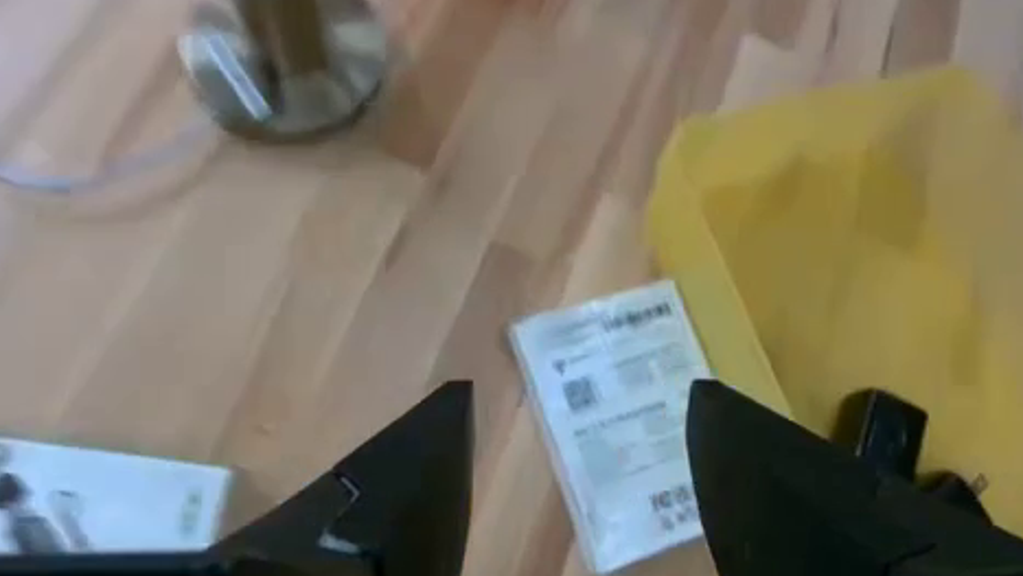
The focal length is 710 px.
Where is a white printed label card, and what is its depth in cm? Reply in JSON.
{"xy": [610, 358], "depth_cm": 33.3}
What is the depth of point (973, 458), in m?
0.366
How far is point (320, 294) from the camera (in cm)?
33.4
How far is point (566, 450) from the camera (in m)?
0.316
